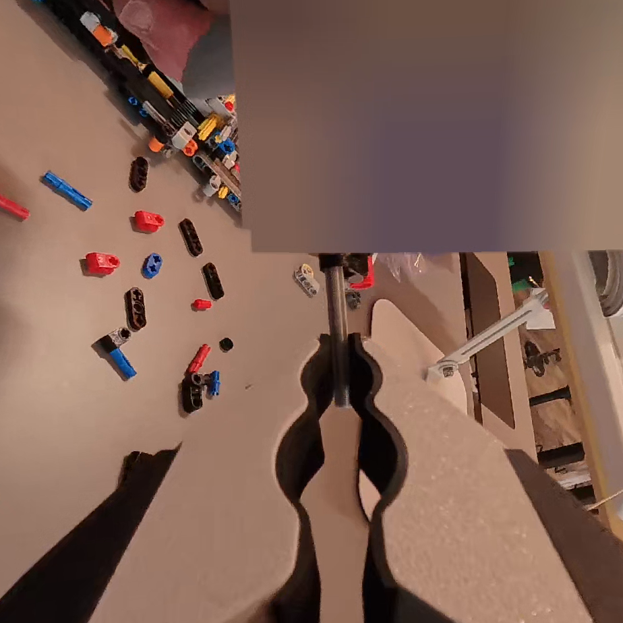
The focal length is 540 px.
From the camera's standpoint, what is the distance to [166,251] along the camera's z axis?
339 mm

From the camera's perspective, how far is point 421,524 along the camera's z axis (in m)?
0.075

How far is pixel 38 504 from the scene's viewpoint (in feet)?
0.734

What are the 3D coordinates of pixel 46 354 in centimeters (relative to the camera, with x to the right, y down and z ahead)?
(-12.0, 2.3, 25.6)

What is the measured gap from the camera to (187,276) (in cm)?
34.4

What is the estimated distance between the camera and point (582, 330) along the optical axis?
361 mm

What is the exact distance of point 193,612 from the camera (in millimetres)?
63

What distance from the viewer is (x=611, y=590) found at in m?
0.063

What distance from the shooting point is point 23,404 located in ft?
0.781

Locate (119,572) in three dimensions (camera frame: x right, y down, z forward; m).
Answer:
(-0.026, 0.035, 0.069)

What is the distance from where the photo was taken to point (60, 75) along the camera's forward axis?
13.20 inches
